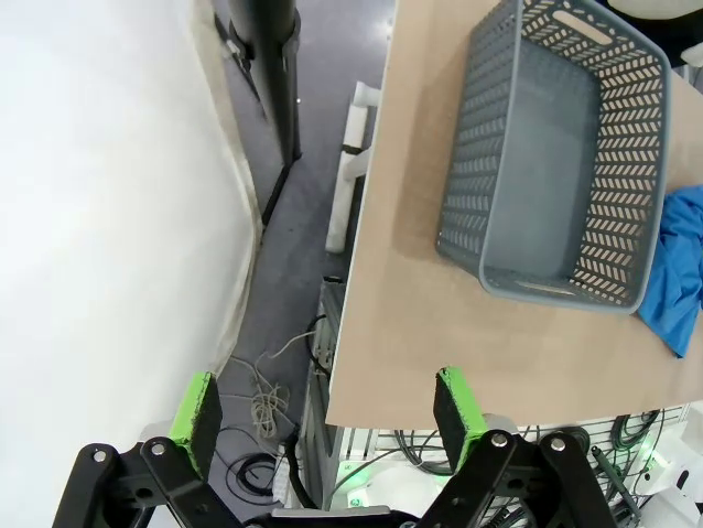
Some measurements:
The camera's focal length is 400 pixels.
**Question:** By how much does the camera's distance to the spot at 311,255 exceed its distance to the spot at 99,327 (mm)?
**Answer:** around 937 mm

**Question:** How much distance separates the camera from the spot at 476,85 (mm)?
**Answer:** around 364 mm

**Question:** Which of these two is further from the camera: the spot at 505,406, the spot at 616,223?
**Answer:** the spot at 505,406

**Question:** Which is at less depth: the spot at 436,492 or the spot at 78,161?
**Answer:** the spot at 78,161

